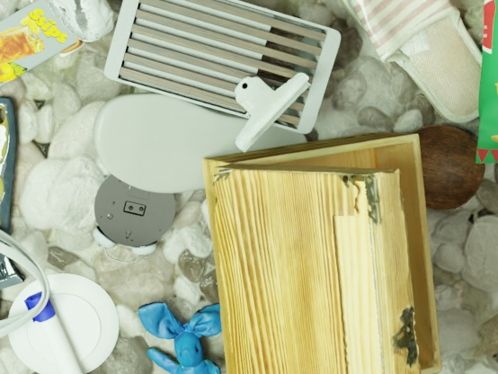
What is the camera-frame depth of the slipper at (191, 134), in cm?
95.5
